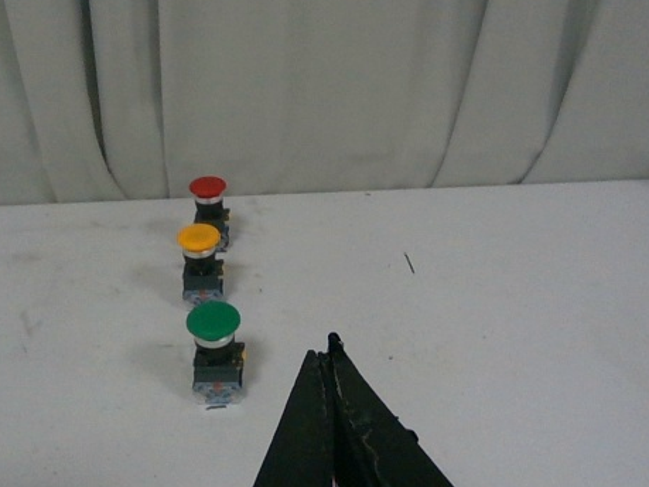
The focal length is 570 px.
Operator: What's the depth of the green button at (214,320) in this frame? Answer in cm. Round it. Just the number.
Robot: 39
Operator: Not the length, the width: how wide is the green button at (214,320)? Answer in cm. Round it. Just the number.
Robot: 4
Operator: Report the point-to-point distance between the red-capped button at (207,186) and the green button at (214,320). Answer in cm. Round it. Just the number.
Robot: 21
